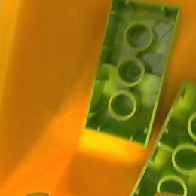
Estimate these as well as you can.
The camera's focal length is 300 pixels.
<question>Please determine how far apart the yellow-orange rectangular plastic bin at 36,64 and the surface at 153,164 are. Give it in millimeters. No need to be exact. Reply in plain English.</question>
<answer>Going straight from the yellow-orange rectangular plastic bin at 36,64 to the surface at 153,164 covers 70 millimeters.</answer>
<question>In this image, which is closer: the yellow-orange rectangular plastic bin at 36,64 or the surface at 118,194? Reply in plain English.</question>
<answer>Between the surface at 118,194 and the yellow-orange rectangular plastic bin at 36,64, the nearer to the camera turns out to be the yellow-orange rectangular plastic bin at 36,64.</answer>
<question>Give me the depth of the surface at 160,89. Give it in millimeters. No need to be exact. Reply in plain English.</question>
<answer>The z-distance from the camera to the surface at 160,89 is 129 millimeters.</answer>
<question>Of the surface at 150,28 and the surface at 53,20, which sits deeper in the scene? Reply in plain English.</question>
<answer>Comparing the surface at 150,28 with the surface at 53,20, the object at greater depth is the surface at 150,28.</answer>
